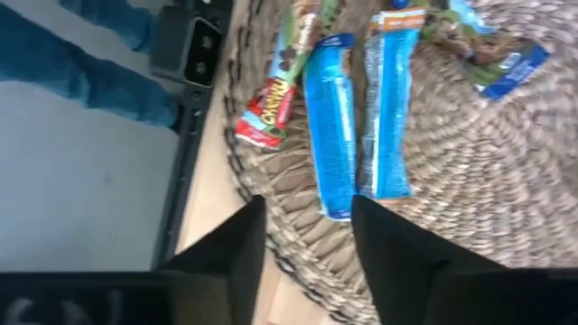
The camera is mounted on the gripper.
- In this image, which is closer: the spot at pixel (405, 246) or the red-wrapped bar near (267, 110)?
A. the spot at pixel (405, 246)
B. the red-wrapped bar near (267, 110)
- A
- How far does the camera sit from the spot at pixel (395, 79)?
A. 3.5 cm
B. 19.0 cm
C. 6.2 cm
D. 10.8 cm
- B
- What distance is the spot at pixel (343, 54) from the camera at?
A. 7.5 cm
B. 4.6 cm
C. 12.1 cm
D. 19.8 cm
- D
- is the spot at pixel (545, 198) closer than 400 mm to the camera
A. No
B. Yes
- B
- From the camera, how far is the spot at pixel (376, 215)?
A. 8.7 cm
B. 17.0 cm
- A
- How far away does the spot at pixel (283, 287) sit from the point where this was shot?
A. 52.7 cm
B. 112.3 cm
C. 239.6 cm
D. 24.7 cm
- D
